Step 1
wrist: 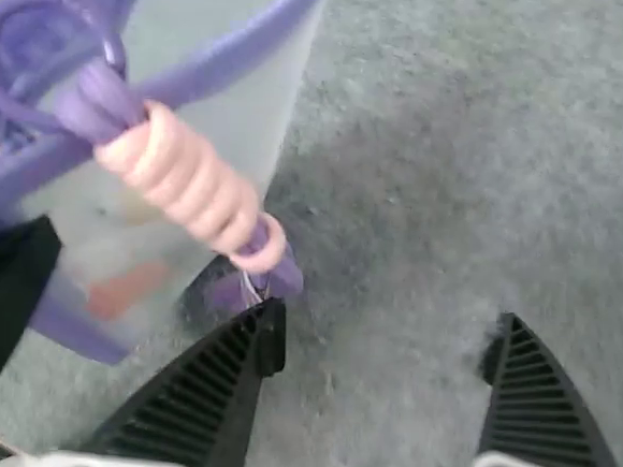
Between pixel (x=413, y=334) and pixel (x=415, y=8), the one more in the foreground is pixel (x=413, y=334).
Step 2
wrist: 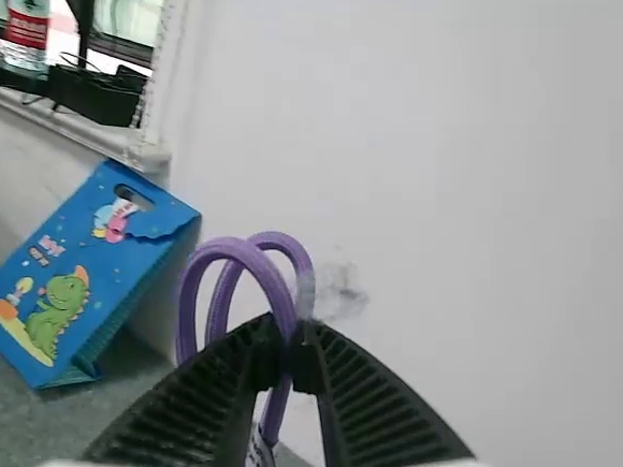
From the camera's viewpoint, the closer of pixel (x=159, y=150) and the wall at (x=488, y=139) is the wall at (x=488, y=139).
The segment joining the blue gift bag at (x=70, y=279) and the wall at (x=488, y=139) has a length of 51.4 cm.
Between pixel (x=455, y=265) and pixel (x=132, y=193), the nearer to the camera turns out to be pixel (x=455, y=265).
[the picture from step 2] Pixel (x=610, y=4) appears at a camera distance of 37.6 cm.
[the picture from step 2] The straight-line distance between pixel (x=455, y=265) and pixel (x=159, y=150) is 41.2 cm.
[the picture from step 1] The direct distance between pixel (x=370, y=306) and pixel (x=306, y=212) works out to 7.3 cm.
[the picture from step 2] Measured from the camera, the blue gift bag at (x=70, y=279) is 61.4 cm away.
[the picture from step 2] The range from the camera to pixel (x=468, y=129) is 44.2 cm.
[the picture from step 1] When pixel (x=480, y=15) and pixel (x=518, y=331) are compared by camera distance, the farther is pixel (x=480, y=15).
